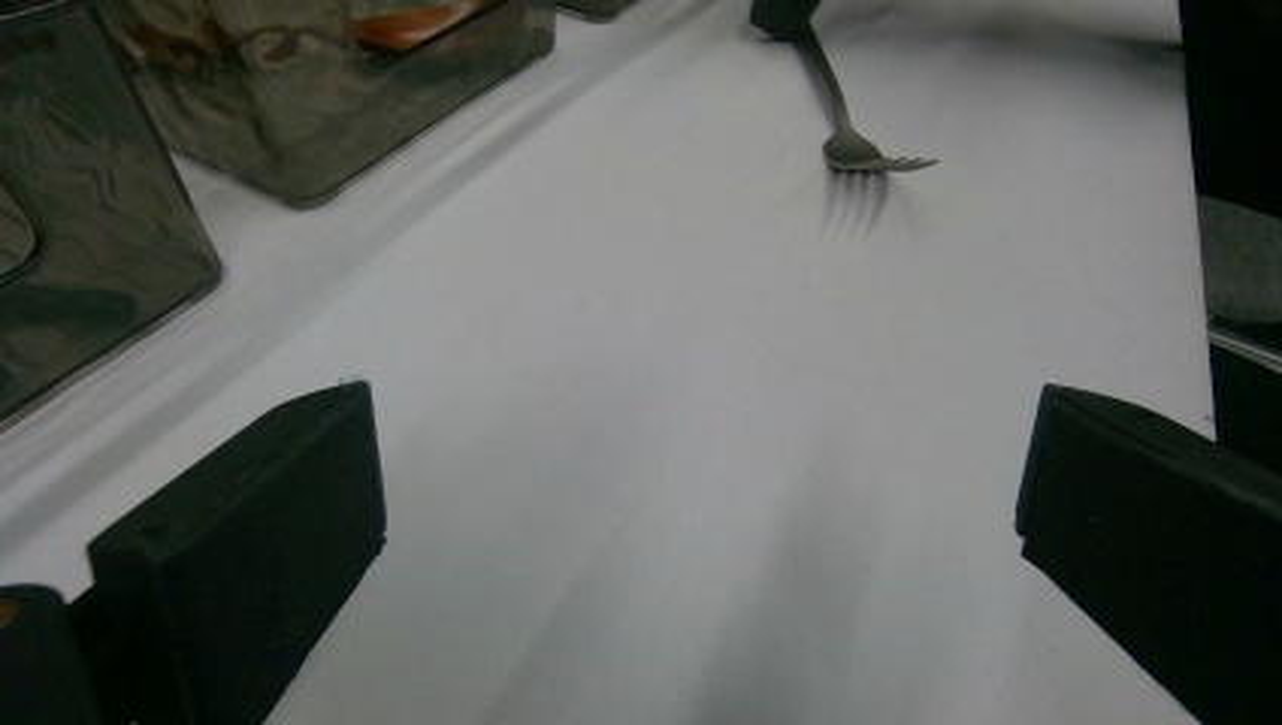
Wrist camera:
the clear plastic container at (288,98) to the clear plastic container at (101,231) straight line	6.3 cm
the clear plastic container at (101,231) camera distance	15.5 cm
